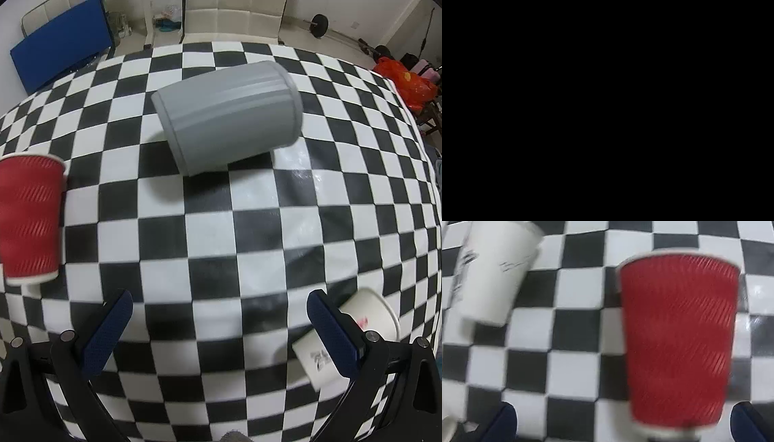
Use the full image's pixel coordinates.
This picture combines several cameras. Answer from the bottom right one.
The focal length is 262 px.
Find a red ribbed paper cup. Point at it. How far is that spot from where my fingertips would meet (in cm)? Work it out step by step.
Where the fingertips would meet: pixel (621, 395), depth: about 13.1 cm
Red ribbed paper cup: pixel (678, 342), depth: about 15.0 cm
Ahead = object depth - fingertip depth = 15.0 - 13.1 = 1.9 cm
Right of the fingertips: about 3.3 cm
Down from the fingertips: about -2.5 cm
Straight-line distance = sqrt(ahead^2 + right^2 + down^2) = sqrt(1.9^2 + 3.3^2 + (-2.5)^2) = 4.6 cm
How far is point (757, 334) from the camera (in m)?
0.214
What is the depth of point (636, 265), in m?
0.160
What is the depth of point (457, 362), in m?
0.231
